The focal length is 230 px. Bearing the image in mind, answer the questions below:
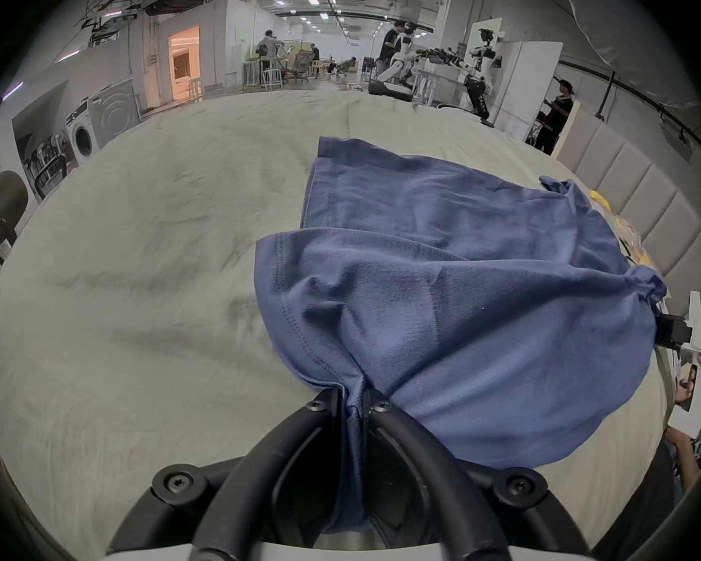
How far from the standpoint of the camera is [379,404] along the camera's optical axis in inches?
3.29

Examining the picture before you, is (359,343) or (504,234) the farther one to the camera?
(504,234)

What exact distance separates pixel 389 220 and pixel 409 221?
0.017m

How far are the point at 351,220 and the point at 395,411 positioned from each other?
4.93 inches

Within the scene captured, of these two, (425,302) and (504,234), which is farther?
(504,234)

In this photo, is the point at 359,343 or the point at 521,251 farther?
the point at 521,251

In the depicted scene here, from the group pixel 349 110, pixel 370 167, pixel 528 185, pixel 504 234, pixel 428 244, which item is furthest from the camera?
pixel 349 110

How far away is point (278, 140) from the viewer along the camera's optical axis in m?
0.257

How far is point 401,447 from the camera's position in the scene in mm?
59

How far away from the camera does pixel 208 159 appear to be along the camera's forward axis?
0.718ft

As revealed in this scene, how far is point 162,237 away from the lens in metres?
0.138

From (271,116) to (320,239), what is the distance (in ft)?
1.219

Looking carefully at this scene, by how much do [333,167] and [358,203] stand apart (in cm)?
6.0

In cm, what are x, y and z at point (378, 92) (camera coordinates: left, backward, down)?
(-41.4, -274.5, -289.0)

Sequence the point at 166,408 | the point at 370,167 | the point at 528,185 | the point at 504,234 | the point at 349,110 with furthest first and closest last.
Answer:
1. the point at 349,110
2. the point at 528,185
3. the point at 370,167
4. the point at 504,234
5. the point at 166,408

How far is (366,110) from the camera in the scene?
429mm

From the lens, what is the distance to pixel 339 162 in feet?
0.684

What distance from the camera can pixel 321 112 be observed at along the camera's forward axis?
15.04 inches

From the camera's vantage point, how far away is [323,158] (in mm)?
209

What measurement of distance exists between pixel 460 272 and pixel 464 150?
360 millimetres

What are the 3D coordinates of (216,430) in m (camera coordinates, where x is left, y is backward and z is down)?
(0.060, -0.076, 0.066)

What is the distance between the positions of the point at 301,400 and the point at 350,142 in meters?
0.237

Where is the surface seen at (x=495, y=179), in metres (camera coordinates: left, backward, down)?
(-0.192, -0.248, -0.138)
